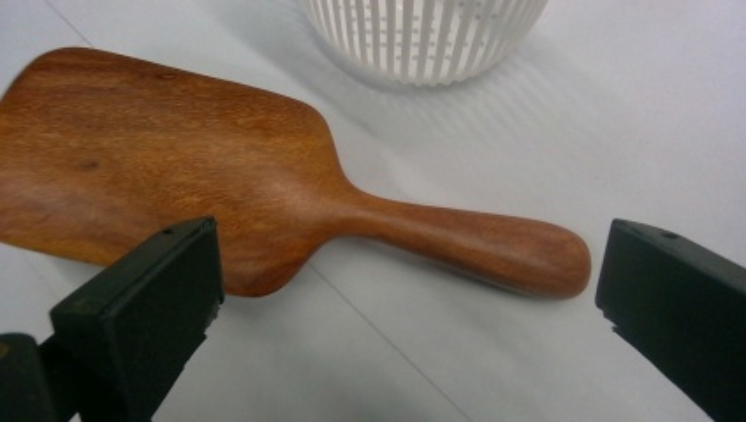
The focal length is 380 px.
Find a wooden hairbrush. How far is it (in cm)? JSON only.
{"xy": [266, 197], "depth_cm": 14.0}
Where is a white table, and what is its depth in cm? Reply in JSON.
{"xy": [548, 370], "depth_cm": 15.4}
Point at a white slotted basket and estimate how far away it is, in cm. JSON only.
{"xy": [423, 39], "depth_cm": 15.2}
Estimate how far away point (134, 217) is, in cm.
13.5
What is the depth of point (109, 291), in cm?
6.1
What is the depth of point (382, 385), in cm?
15.7
